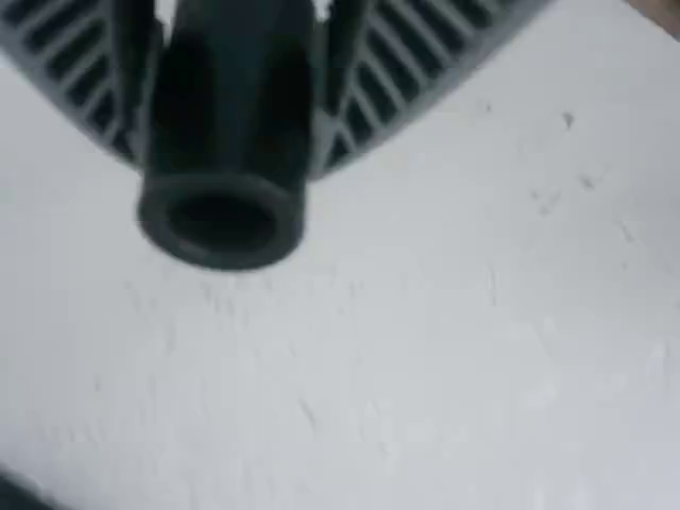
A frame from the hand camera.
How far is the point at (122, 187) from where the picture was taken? 22.7 centimetres
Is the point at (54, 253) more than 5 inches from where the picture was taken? yes
